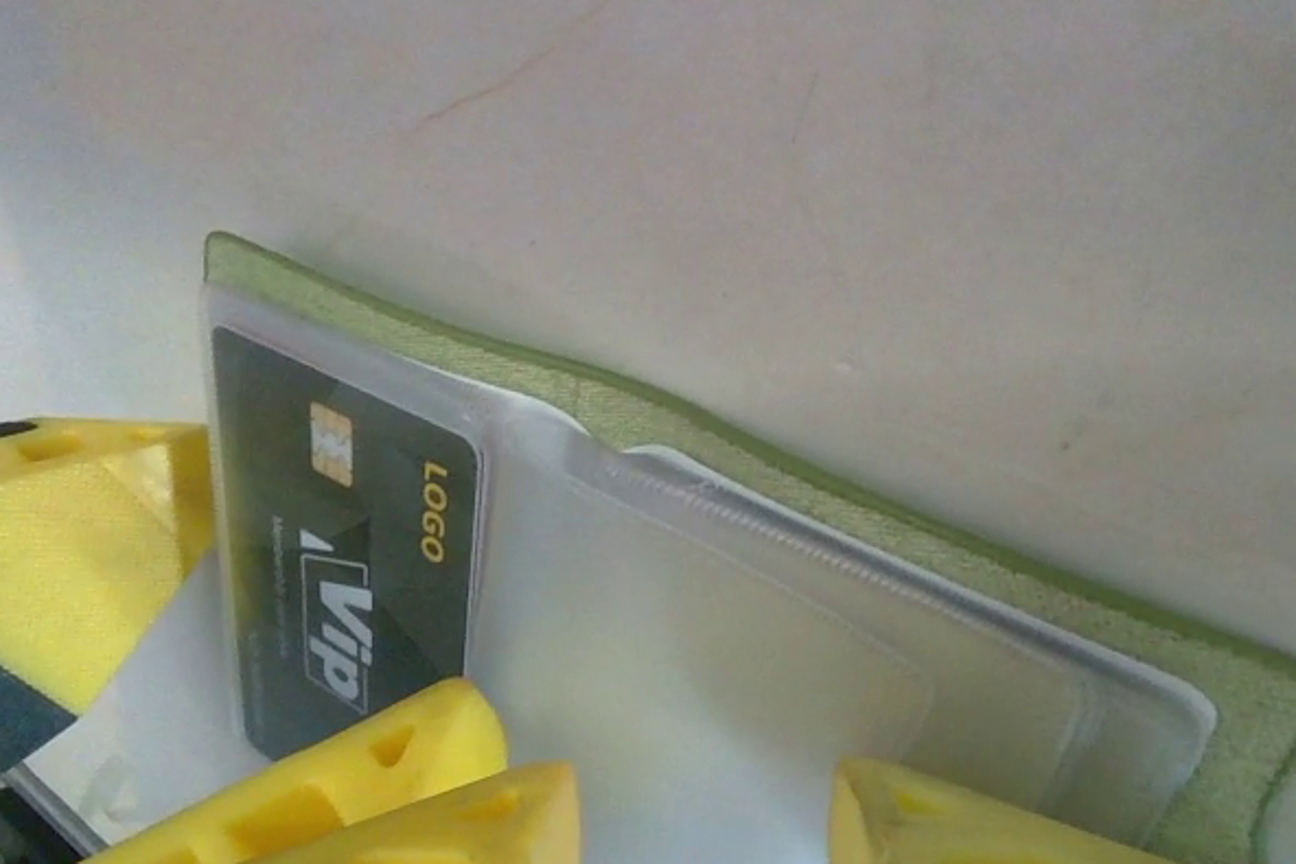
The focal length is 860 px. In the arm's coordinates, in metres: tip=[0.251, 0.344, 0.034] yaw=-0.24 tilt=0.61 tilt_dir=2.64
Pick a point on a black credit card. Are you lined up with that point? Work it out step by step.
Black credit card: pixel (346, 491)
Going straight down, the gripper lands at: (781, 733)
Gap right in the picture ≈ -0.065 m
Gap up in the picture ≈ 0.023 m
Picture right, in the arm's axes = (cos(yaw), sin(yaw)) = (cos(-0.24), sin(-0.24)) = (0.971, -0.238)
Picture up, in the arm's axes = (-sin(yaw), cos(yaw)) = (0.238, 0.971)
Move = gap right × picture right + gap up × picture up = -0.065 × (0.971, -0.238) + 0.023 × (0.238, 0.971) = (-0.058, 0.038) m
Target = tip + move = (0.251, 0.344) + (-0.058, 0.038) = (0.193, 0.382) m
Distance to move = √((-0.058)² + 0.038²) = 0.069 m
Lined up (within 0.02 m)? 0.069 ≥ 0.02, so no
